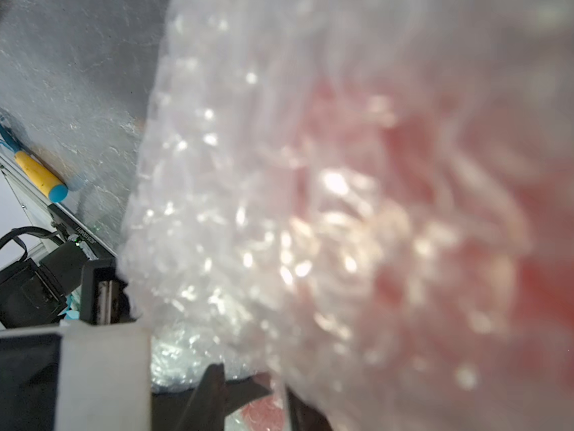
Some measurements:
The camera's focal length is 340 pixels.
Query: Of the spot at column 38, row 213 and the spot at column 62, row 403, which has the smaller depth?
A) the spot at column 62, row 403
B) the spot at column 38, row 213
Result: A
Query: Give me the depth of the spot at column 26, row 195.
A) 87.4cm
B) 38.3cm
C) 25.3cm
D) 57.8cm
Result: D
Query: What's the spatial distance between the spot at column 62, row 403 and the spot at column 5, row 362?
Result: 1.5cm
